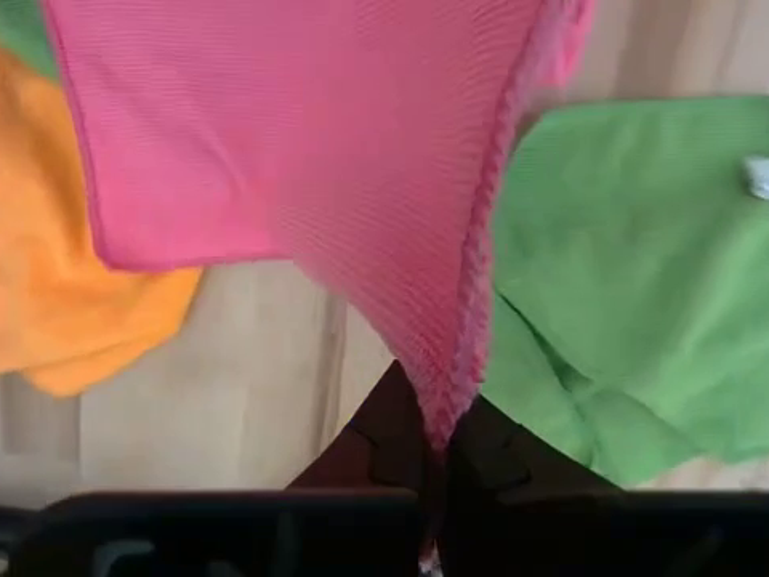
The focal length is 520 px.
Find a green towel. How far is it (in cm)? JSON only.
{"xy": [694, 319], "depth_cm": 24.0}
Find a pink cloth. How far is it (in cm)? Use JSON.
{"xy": [295, 125], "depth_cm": 22.1}
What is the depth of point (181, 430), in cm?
29.4
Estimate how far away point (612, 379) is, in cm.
24.5
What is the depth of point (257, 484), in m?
0.302
